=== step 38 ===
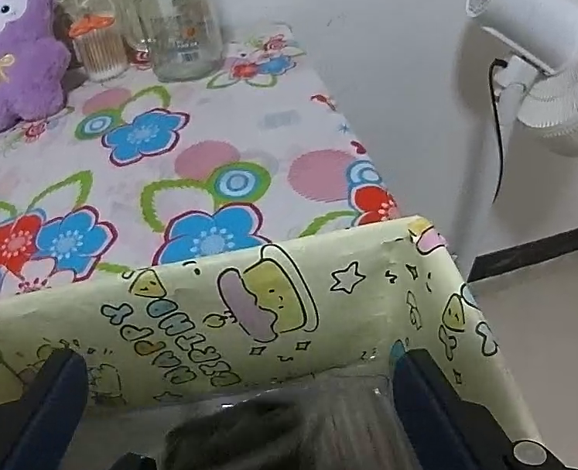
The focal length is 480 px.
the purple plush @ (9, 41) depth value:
0.430 metres.
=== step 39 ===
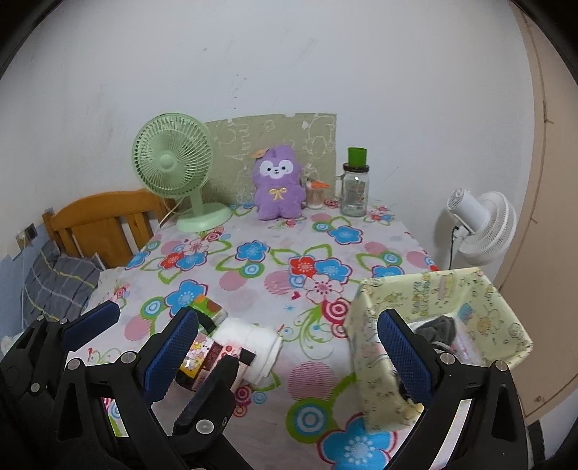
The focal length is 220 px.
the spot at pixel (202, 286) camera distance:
0.382 metres.
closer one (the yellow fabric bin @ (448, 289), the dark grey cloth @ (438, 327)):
The dark grey cloth.
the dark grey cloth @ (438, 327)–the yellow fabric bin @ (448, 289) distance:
0.063 metres.
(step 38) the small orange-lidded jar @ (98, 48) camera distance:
0.499 metres.
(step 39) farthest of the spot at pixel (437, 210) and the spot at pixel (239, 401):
The spot at pixel (437, 210).
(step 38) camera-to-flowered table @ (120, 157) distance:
0.396 metres.
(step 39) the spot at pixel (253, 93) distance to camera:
0.536 metres.
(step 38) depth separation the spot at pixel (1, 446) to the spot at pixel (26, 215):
0.284 metres.
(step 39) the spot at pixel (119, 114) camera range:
0.517 metres.
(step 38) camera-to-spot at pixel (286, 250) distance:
0.166 metres.
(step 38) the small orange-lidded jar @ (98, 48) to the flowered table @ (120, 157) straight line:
0.197 metres.
